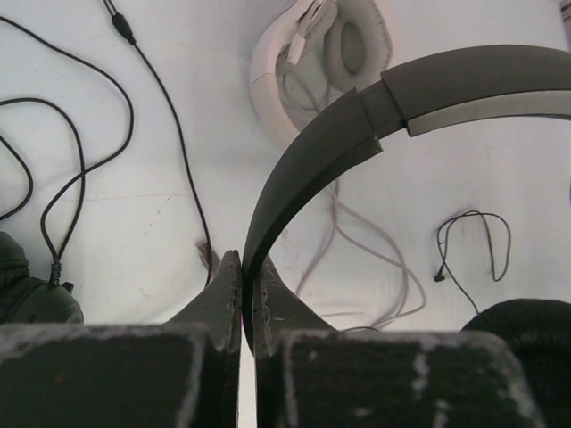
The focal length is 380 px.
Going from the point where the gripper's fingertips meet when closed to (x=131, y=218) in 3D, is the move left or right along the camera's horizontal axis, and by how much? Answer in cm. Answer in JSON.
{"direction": "left", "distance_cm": 14.6}

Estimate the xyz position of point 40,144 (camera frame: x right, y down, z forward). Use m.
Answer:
(-0.245, -0.070, 0.363)

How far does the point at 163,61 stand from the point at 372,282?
1.203 ft

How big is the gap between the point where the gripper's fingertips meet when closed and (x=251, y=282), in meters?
0.038

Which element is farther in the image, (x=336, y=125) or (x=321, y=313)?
(x=321, y=313)

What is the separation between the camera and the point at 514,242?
0.612 metres

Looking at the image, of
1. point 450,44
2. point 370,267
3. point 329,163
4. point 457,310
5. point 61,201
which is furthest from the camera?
point 450,44

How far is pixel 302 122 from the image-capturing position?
0.491m

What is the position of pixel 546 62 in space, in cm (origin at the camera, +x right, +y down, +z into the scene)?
(5.6, -3.2, 8.6)

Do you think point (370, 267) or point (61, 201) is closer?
point (61, 201)

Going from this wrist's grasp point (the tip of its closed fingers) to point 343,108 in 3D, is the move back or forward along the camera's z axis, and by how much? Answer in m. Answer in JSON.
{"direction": "back", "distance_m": 0.055}

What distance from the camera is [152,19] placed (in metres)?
0.433

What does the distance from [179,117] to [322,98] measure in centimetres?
19.3

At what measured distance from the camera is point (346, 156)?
8.7cm

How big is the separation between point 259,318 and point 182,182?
1.153ft

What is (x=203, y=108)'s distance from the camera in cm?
44.1

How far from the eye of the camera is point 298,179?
0.094 m

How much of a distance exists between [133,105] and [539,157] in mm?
645

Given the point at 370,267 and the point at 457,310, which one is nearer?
the point at 370,267

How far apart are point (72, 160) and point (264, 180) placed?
209 mm

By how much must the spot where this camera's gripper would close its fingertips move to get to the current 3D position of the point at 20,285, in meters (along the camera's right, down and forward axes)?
(-0.189, 0.037, 0.129)

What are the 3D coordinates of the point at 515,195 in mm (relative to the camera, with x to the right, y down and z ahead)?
(360, -29, 631)

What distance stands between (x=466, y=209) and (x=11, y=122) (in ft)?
1.923

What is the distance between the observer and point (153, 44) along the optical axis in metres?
0.429

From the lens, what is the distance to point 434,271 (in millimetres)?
538

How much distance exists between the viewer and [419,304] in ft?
1.703

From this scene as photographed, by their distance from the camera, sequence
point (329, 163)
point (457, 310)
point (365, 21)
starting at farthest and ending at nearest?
point (457, 310) → point (365, 21) → point (329, 163)
